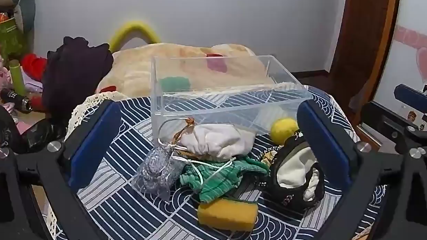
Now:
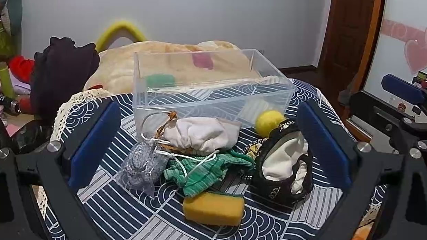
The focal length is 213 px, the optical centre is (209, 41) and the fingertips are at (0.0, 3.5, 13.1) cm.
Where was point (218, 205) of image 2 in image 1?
[232, 211]
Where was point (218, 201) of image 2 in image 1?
[232, 207]
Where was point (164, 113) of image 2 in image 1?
[182, 120]
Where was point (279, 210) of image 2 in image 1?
[291, 216]
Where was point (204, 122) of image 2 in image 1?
[222, 129]
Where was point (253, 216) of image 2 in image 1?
[265, 222]
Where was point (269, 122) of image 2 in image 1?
[284, 130]
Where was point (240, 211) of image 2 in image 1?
[253, 217]
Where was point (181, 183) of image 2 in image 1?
[197, 189]
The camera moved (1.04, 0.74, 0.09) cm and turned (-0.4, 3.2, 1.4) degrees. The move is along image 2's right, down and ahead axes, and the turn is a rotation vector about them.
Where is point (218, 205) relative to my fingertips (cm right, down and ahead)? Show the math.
Same point in image 1: (232, 211)
Lens distortion: too large to triangulate
Depth by eye ≈ 17.2 cm
Right of the camera ≈ 0.9 cm
Down from the camera ≈ 16.9 cm
Offset = (right, down, depth) − fingertips = (0.9, 16.9, 17.2) − (0.0, 3.5, 13.1) = (0.9, 13.4, 4.1) cm
If I closed now, would that point be between the fingertips? no
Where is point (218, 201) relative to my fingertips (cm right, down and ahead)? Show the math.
Same point in image 1: (232, 207)
Lens distortion: too large to triangulate
Depth by eye ≈ 17.7 cm
Right of the camera ≈ 0.9 cm
Down from the camera ≈ 16.7 cm
Offset = (right, down, depth) − fingertips = (0.9, 16.7, 17.7) − (0.0, 3.5, 13.1) = (0.9, 13.2, 4.6) cm
If I closed now, would that point be between the fingertips? no
